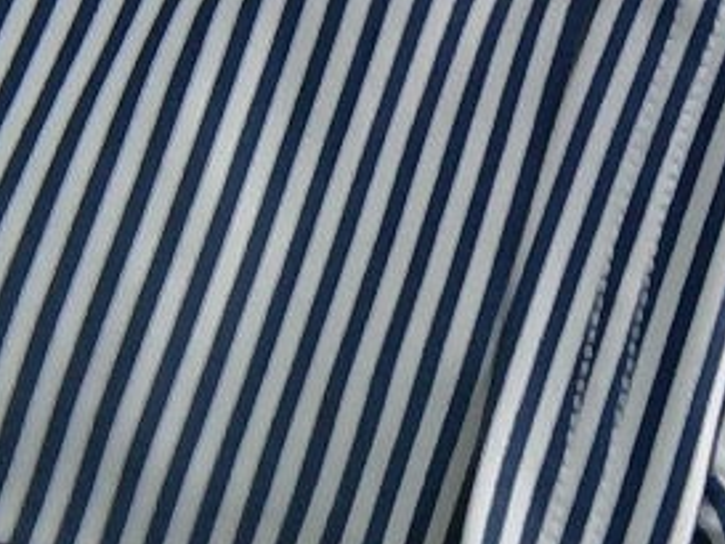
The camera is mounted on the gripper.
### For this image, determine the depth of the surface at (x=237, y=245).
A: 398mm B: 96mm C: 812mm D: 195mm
D

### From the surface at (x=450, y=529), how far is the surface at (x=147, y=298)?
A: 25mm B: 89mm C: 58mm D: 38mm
C

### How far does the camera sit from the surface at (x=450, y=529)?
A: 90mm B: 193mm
B

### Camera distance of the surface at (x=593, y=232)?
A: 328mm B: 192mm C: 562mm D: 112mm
B

